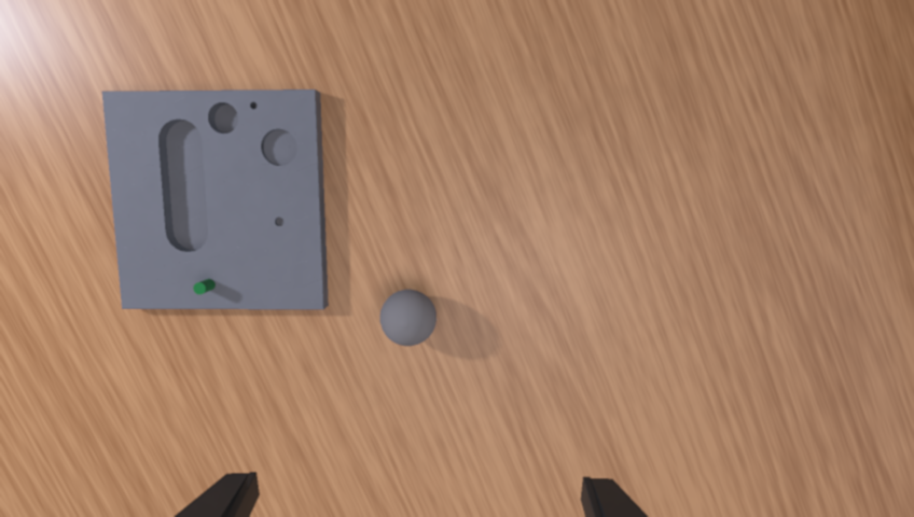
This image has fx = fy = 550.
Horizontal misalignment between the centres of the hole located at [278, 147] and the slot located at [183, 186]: 7 cm
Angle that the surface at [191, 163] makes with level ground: 0 deg
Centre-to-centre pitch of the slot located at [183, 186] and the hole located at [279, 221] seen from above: 7 cm
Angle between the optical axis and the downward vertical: 8 deg
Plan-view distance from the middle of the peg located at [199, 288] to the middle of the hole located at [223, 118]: 12 cm
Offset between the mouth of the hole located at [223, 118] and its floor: 1 cm
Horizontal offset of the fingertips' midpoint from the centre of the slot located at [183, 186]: 20 cm
